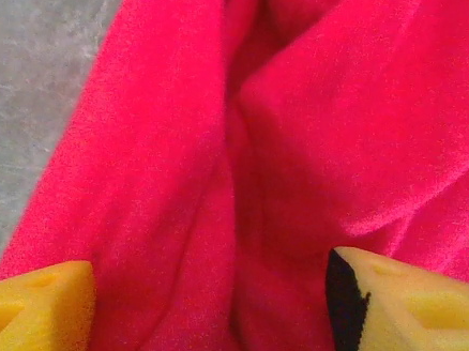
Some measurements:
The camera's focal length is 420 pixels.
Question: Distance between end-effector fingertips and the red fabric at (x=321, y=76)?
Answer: 2.1 in.

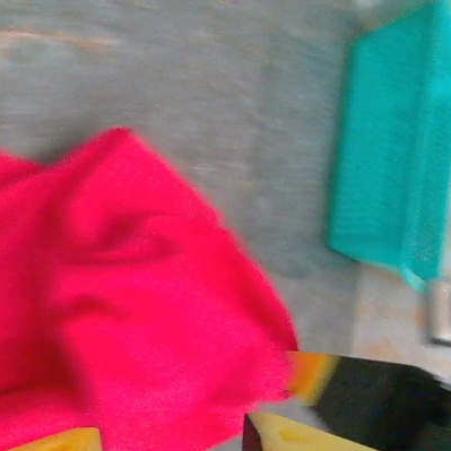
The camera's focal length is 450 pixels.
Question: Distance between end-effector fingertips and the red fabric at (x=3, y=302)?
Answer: 5.9 in.

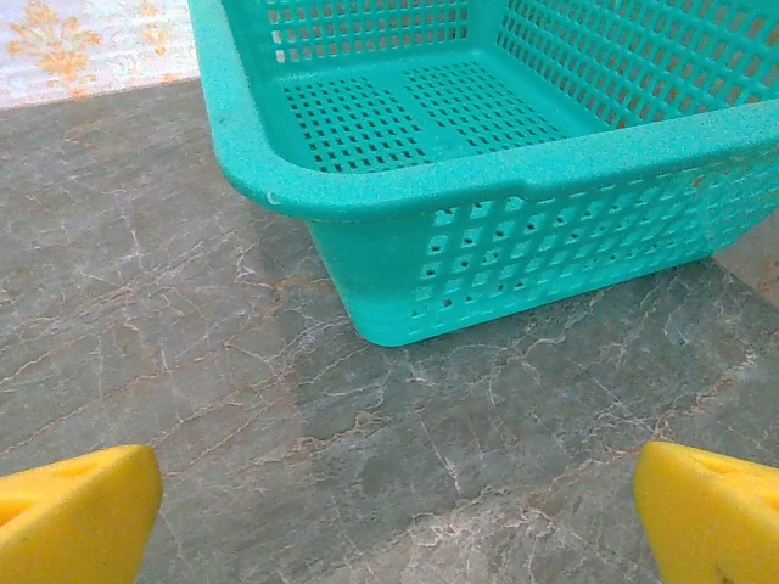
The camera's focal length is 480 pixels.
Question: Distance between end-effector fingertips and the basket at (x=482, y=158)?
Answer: 2.7 in.

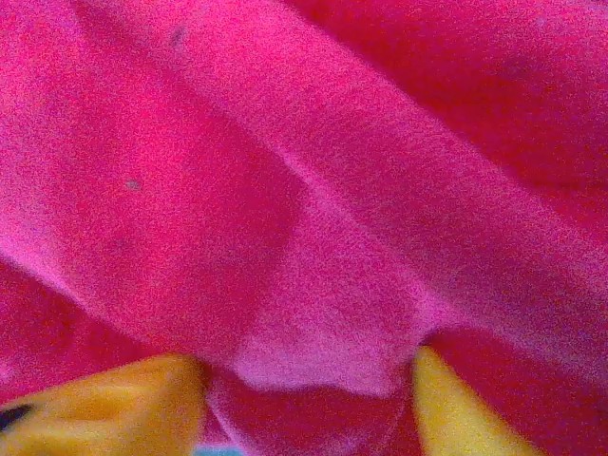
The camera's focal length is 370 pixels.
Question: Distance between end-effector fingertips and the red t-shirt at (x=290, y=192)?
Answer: 1.7 in.

